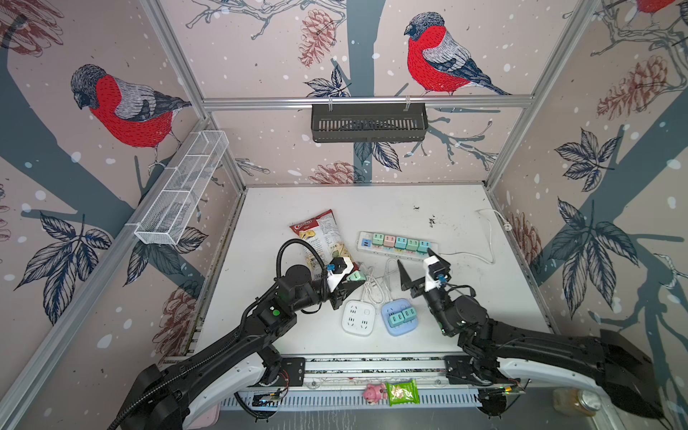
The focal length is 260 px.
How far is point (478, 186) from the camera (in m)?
1.24
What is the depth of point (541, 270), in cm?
93.8
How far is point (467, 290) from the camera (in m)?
0.58
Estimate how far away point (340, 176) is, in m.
1.24
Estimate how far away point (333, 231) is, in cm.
99.5
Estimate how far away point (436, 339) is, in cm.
81.8
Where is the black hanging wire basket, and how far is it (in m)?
(331, 123), 0.956 m
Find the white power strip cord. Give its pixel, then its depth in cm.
(508, 227), 110.4 cm
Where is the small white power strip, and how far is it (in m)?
(386, 208), 1.133 m
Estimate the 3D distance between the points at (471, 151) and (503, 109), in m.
0.21
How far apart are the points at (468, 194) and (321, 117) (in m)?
0.74
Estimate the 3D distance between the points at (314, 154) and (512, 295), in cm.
93.0
